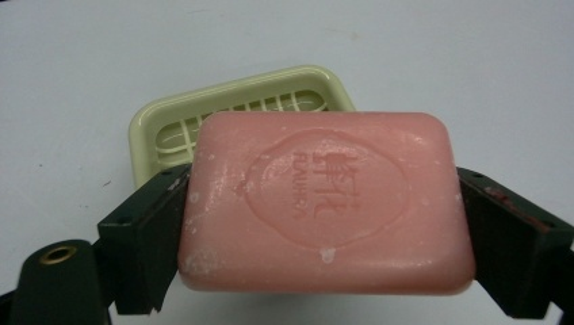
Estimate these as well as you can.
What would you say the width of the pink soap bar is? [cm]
around 4.5 cm
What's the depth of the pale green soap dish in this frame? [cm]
around 16.9 cm
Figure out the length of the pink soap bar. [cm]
around 6.9 cm
